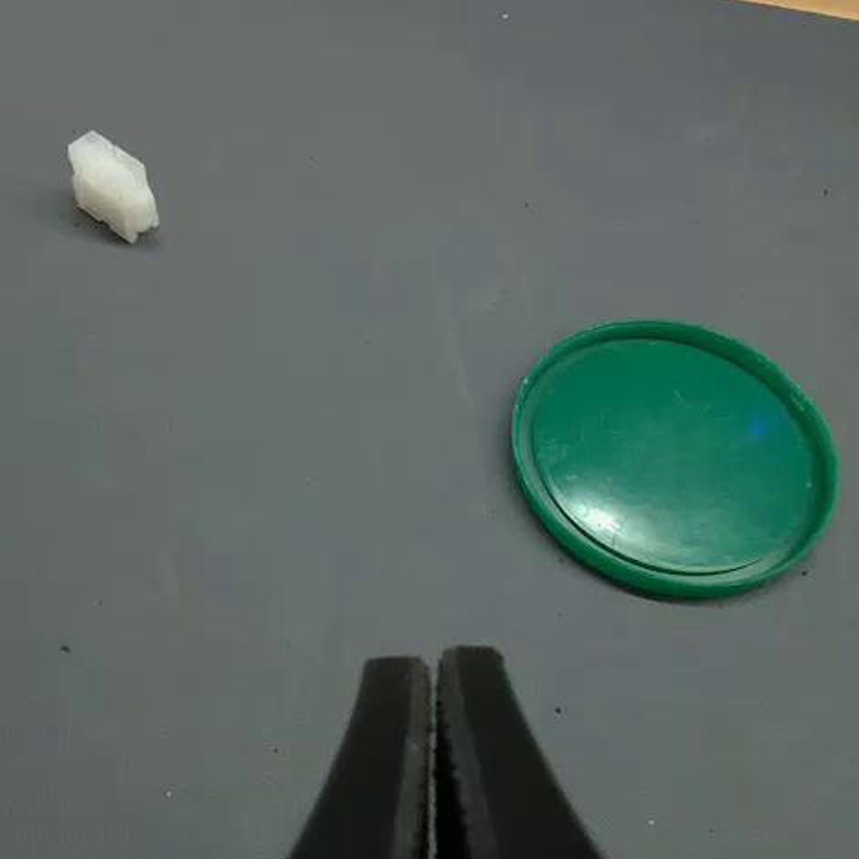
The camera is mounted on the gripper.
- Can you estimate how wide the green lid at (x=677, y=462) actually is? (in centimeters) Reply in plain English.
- Approximately 8.4 cm.
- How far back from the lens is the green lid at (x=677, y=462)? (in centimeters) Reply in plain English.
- I'd estimate 29.3 cm.
